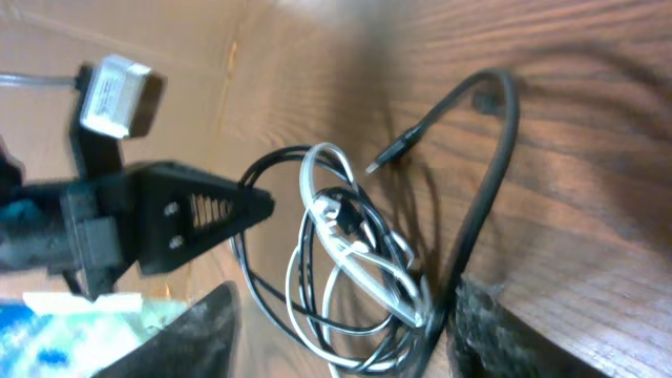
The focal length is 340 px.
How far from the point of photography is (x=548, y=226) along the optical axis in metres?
0.135

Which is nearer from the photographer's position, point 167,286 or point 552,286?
point 552,286

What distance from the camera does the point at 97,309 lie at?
74.1 centimetres

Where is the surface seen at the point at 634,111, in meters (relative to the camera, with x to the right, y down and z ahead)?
(0.104, -0.026, 0.116)

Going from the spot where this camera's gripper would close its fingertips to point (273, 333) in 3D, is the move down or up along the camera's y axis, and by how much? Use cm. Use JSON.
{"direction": "down", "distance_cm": 11.8}

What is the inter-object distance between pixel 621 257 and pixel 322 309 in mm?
202

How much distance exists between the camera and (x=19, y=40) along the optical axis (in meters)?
0.670

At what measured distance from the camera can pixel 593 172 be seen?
12.4cm

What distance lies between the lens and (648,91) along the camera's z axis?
11.4cm

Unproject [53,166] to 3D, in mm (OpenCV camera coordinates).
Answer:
(-592, -45, 713)

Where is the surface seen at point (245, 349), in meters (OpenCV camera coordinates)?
(-0.111, 0.204, 0.427)

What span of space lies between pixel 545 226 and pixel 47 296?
0.900 m

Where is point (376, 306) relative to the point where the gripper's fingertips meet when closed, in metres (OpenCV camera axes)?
(0.028, 0.042, 0.127)

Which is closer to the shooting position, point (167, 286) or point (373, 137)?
point (373, 137)

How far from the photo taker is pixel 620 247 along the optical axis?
114 millimetres

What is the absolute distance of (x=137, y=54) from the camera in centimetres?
75.6

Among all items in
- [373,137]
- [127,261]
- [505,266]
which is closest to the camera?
[505,266]

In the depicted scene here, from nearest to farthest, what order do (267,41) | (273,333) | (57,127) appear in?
(273,333) → (267,41) → (57,127)

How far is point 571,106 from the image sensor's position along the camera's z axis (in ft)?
0.441

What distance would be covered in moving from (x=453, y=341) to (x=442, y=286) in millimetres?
92

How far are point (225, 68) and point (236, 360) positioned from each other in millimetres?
669

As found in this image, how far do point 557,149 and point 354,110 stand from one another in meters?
0.172

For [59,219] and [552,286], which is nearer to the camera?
[552,286]

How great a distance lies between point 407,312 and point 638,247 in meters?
0.100

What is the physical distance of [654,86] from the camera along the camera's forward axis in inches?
4.43

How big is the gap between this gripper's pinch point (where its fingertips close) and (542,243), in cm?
9.6

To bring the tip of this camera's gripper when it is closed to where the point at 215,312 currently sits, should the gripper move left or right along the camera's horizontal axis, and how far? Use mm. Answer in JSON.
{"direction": "left", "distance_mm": 28}
